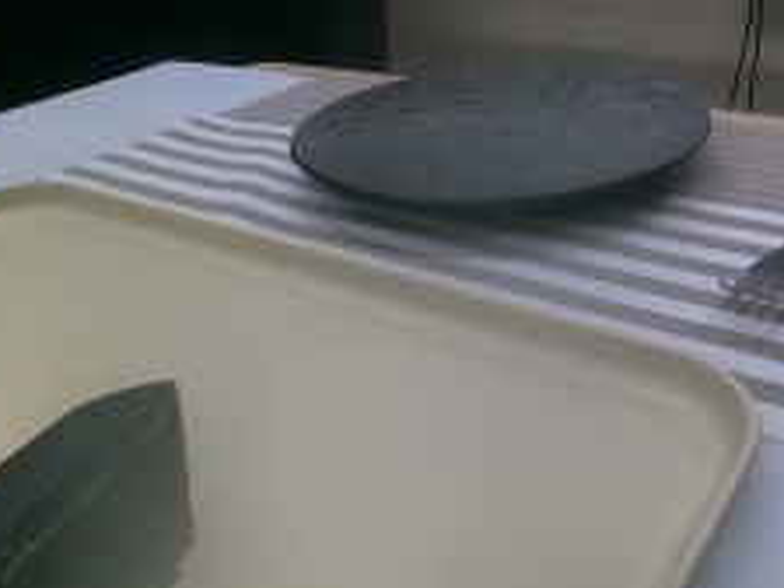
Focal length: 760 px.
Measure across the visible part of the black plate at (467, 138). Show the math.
Real size ≈ 19.9 cm
Opposite edges: (292, 150), (707, 118)
Apparent size = √((707 − 292)² + (150 − 118)²) = 416 px
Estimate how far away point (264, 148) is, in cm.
44.0
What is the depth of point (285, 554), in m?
0.18
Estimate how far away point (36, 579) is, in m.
0.06
